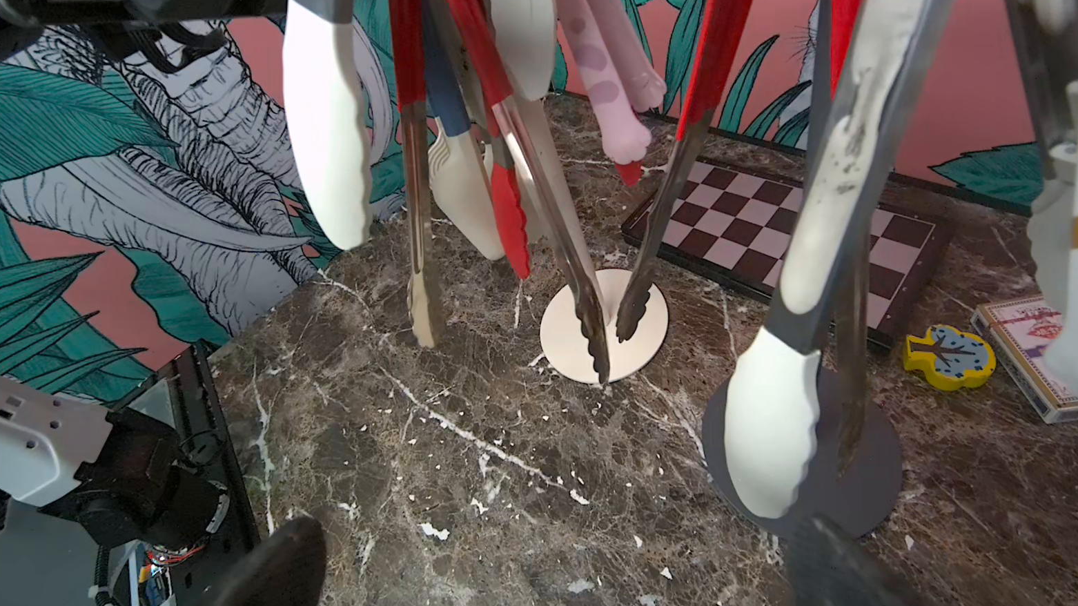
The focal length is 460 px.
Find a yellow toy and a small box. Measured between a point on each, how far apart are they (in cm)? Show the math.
Yellow toy: at (952, 355), depth ~ 36.7 cm
Small box: at (1016, 324), depth ~ 36.4 cm
Offset across the image ~ 5.4 cm
Depth offset = 36.7 - 36.4 = 0.3 cm
Distance = sqrt(offset across the image**2 + depth offset**2) = sqrt(5.4**2 + 0.3**2) = 5.4 cm
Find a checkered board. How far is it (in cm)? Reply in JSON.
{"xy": [736, 208], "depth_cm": 51.5}
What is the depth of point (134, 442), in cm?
41.8
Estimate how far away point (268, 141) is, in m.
0.672
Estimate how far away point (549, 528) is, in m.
0.391
